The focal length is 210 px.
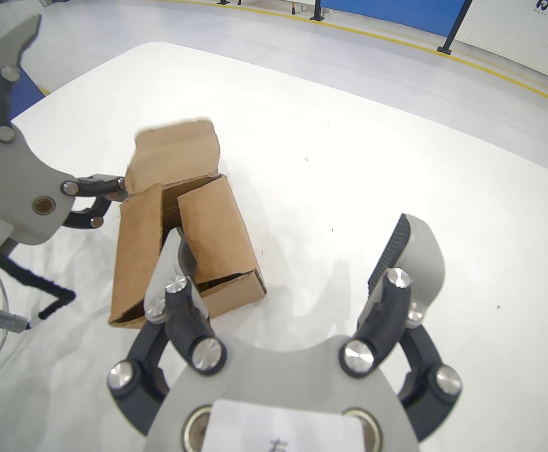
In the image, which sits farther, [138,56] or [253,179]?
[138,56]

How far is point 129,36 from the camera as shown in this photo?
82.75 inches

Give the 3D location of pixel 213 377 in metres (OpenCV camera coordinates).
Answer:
(-0.017, 0.042, 0.053)

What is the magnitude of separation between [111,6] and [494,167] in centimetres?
488.1

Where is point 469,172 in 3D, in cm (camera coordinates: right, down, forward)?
(25.1, -5.9, 26.1)

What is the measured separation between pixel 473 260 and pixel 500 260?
31 millimetres

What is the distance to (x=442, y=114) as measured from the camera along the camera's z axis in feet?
4.538

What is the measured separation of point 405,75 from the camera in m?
1.647

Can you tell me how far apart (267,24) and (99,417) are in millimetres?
3098

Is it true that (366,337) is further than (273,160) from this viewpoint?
No

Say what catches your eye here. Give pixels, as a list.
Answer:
- creased brown cardboard carton (138, 251)

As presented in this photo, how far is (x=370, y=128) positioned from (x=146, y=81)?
1.364 ft

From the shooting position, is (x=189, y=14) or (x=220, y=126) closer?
(x=220, y=126)

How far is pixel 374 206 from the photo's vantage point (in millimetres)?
234

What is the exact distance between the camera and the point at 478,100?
1.489 meters

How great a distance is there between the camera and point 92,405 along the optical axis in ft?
0.446

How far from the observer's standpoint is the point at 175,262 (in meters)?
0.090

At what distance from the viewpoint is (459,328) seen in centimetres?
16.9
